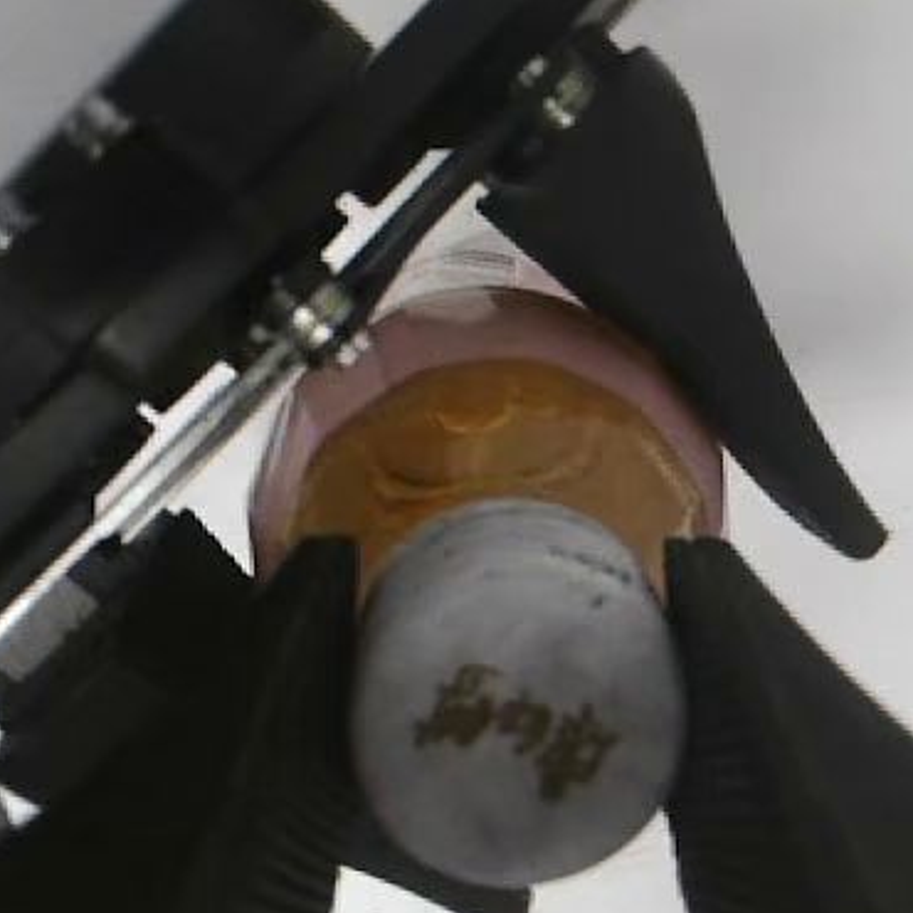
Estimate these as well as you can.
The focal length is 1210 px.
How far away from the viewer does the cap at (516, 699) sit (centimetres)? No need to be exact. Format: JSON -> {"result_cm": 9}
